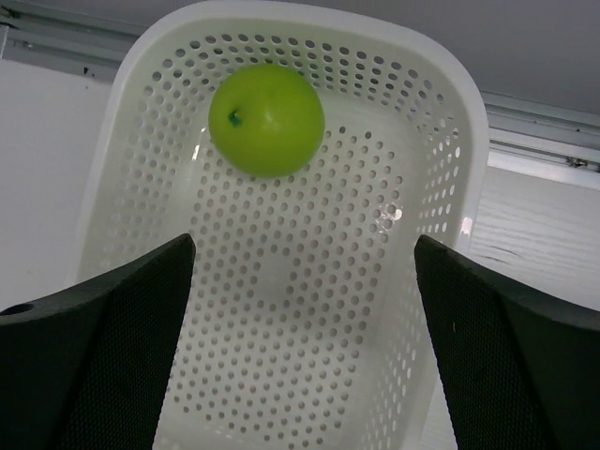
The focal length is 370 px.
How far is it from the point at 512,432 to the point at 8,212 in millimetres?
417

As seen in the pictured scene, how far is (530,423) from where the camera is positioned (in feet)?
0.230

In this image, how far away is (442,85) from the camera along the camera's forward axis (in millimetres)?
212

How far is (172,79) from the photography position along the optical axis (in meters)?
0.263

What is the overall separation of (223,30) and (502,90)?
0.690 ft

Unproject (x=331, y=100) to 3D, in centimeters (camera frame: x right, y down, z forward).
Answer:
(2.2, -10.1, 29.2)

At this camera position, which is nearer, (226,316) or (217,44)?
(217,44)

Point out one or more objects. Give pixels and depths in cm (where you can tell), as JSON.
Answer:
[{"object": "white mesh basket", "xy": [280, 310]}, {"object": "green apple", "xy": [266, 120], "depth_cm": 23.4}]

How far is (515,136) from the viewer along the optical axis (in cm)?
27.6

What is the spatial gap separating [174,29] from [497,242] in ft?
0.892

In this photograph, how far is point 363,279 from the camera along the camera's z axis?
11.41 inches

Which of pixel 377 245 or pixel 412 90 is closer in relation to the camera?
pixel 412 90

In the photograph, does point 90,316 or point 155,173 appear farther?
point 155,173

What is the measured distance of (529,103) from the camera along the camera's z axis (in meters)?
0.271

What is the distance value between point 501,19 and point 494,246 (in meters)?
0.154

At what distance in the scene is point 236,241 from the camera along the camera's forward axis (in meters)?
0.307

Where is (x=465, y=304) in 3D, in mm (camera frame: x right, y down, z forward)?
(44, 21, 99)

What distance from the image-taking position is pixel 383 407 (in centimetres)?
24.6
